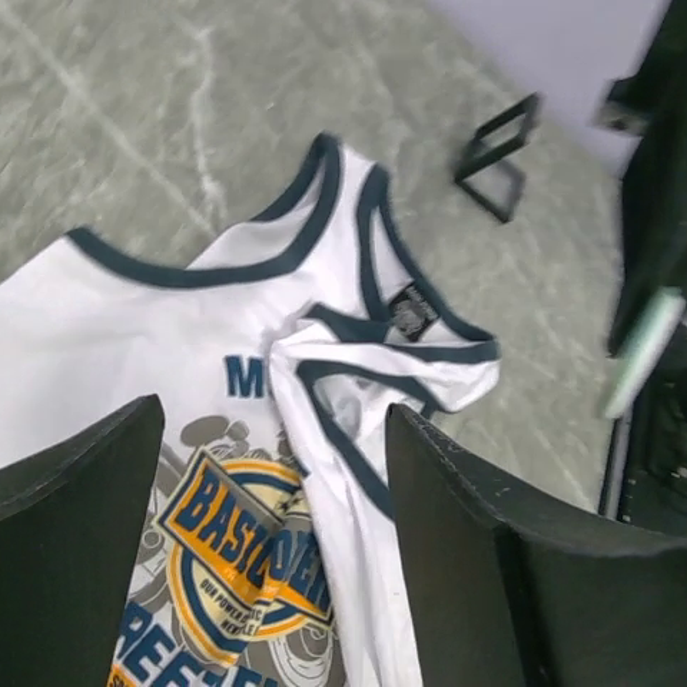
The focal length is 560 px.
The distance separating the graphic seen at column 228, row 571 from the fingertips is 8.9in.
